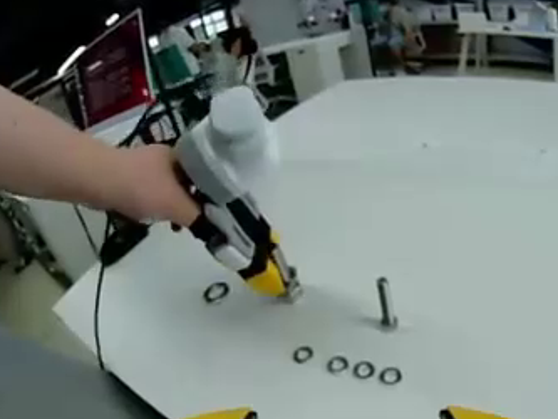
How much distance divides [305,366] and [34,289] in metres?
3.297

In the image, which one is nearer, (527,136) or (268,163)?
(268,163)

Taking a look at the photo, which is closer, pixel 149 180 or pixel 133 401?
pixel 149 180

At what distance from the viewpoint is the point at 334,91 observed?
116.4 cm

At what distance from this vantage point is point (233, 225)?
0.308 metres

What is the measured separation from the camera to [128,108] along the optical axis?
793mm

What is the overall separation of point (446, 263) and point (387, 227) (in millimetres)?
104

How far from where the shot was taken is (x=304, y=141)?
0.797 m

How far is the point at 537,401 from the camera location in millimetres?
187

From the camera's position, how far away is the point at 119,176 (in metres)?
0.260

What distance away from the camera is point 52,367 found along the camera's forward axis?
0.410m

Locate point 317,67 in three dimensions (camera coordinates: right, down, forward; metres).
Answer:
(0.351, -1.466, 3.439)

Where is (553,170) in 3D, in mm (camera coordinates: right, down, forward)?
(423, -78, 433)

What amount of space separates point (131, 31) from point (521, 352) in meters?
0.908

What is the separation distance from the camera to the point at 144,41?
694 millimetres

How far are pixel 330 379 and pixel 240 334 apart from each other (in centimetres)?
11.8
